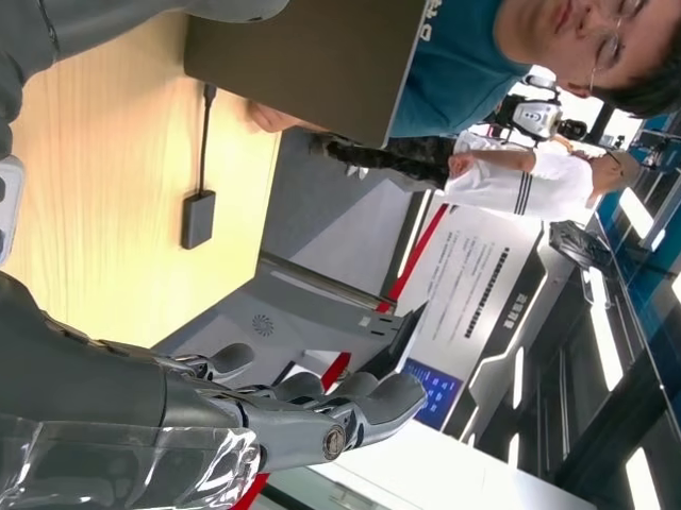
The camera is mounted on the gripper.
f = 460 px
- Depth estimate for point 487,238, please.
- 6.29 meters
- How far is point 302,234 from where the picture was taken?
- 3.33 meters
- Work out how far point 298,247 is from the camera's viewpoint.
- 3.32 meters
